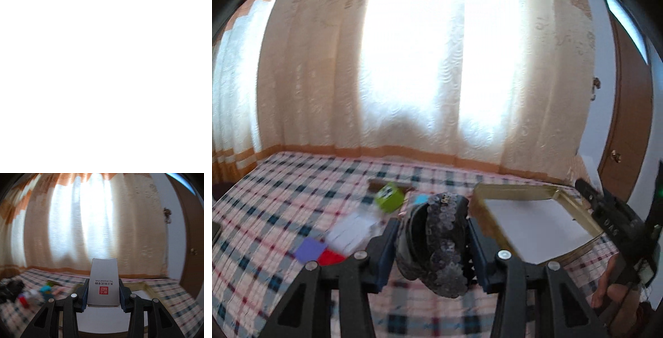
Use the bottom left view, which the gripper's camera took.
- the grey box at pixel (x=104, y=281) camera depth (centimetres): 10
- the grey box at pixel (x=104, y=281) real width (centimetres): 4
